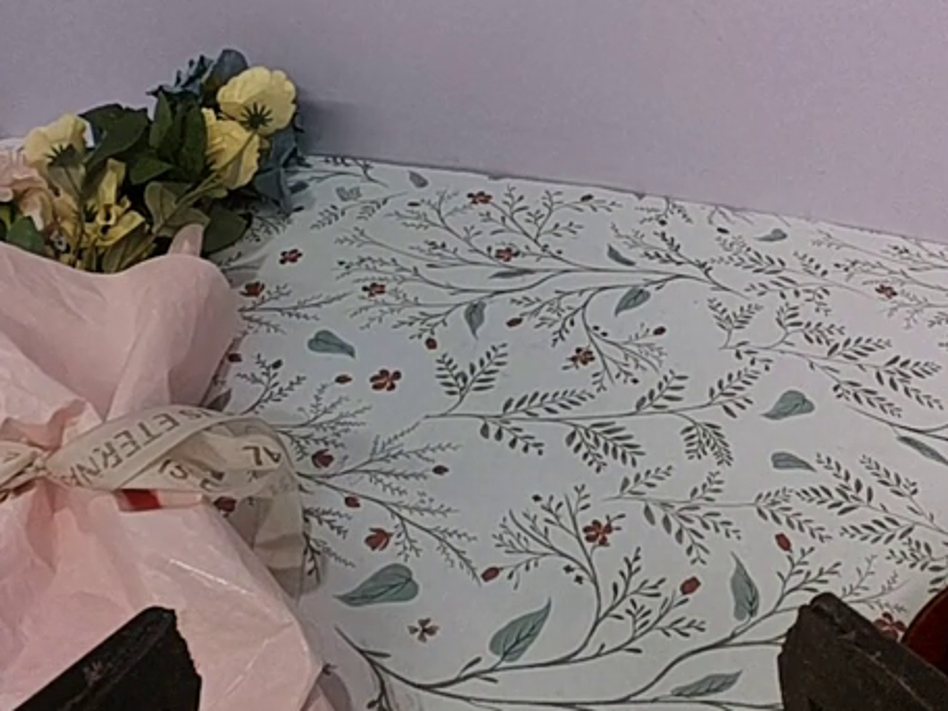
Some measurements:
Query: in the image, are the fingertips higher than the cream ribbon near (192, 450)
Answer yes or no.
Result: No.
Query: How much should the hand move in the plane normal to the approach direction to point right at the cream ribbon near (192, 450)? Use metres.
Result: The sideways and vertical offset from the gripper's axis to the cream ribbon near (192, 450) is 0.11 metres left and 0.07 metres down.
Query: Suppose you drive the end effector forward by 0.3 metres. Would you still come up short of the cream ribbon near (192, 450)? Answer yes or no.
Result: no
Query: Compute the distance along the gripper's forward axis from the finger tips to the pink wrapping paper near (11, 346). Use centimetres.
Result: 17 centimetres.
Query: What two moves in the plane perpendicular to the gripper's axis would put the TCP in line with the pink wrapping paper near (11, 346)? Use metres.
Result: Move the gripper 0.21 metres left and 0.05 metres down.
